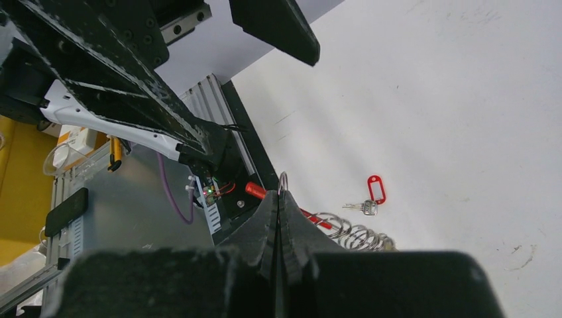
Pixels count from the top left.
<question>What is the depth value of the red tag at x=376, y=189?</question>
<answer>45.2 cm</answer>
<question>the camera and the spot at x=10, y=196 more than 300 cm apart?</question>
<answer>no</answer>
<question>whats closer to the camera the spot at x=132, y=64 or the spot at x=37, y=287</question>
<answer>the spot at x=132, y=64</answer>
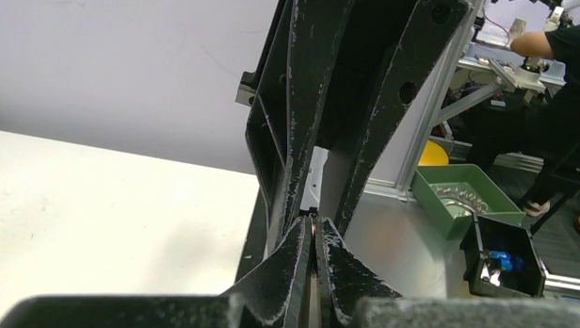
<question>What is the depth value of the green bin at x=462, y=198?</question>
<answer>97.5 cm</answer>
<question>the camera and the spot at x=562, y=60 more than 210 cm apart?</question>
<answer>no</answer>
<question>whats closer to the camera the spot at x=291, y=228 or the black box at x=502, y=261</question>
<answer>the spot at x=291, y=228</answer>
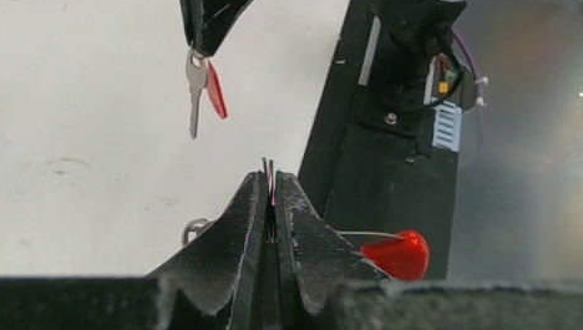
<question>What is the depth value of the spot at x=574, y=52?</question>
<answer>72.4 cm</answer>
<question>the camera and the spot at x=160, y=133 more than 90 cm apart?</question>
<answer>no</answer>
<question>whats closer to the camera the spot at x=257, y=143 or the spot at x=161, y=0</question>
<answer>the spot at x=257, y=143</answer>
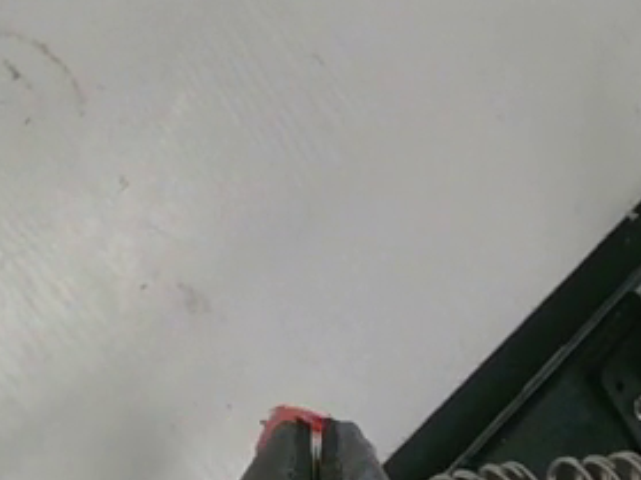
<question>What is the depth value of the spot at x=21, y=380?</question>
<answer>38.6 cm</answer>
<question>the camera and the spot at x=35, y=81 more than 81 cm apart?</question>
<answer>no</answer>
